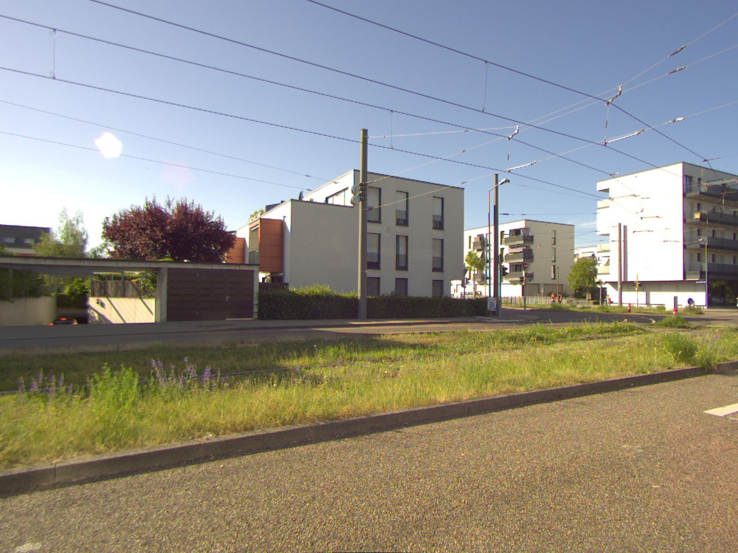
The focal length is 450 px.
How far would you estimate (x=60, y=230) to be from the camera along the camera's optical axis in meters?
51.6

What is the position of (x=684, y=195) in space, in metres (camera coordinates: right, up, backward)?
(37.20, 9.18, -53.42)

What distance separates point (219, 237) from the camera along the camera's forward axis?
2873cm

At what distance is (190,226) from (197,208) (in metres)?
2.98

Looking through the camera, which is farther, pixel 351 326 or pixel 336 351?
pixel 351 326

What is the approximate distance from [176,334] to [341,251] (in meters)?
15.4

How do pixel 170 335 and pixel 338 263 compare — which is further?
pixel 338 263

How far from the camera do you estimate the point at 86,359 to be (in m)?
8.38

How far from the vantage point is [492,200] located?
33760mm

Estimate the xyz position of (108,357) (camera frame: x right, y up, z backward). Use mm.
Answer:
(-5332, -1594, -9306)

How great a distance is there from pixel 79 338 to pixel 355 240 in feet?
60.4

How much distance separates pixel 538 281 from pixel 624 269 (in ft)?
61.3

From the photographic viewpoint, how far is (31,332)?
14.6m

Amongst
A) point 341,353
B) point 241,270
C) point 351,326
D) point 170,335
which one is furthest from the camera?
point 241,270

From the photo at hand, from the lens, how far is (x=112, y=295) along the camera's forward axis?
27.6 m

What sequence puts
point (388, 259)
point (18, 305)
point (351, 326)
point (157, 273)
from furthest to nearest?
point (388, 259)
point (18, 305)
point (157, 273)
point (351, 326)

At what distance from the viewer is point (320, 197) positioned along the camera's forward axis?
111ft

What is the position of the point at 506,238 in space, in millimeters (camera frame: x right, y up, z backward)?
(23281, 6192, -76886)

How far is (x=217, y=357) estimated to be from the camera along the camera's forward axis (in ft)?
29.1

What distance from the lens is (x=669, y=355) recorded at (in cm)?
841

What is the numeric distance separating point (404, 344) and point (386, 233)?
19563 mm

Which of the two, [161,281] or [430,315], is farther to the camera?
[430,315]

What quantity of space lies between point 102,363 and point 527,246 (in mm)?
73512
